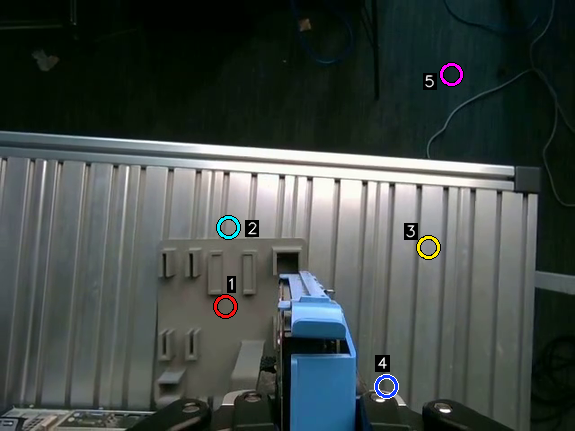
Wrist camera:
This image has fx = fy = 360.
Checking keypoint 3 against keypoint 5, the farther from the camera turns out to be keypoint 5.
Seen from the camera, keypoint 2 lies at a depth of 50.1 cm.
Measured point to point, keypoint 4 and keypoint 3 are 20.6 cm apart.
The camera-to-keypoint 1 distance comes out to 49.0 cm.
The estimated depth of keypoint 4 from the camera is 49.9 cm.
